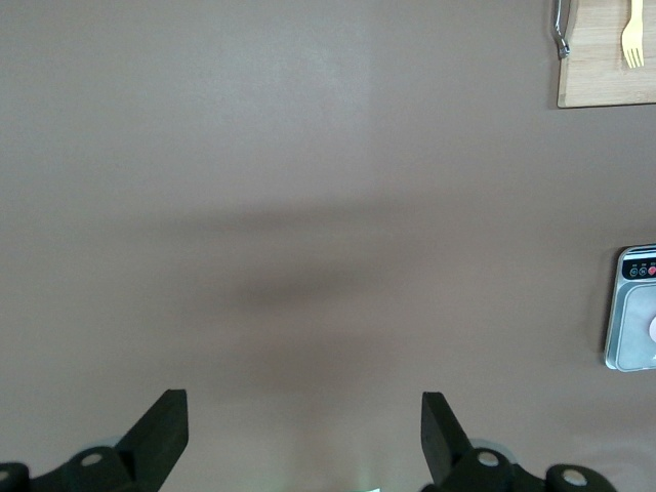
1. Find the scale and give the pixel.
x=638, y=326
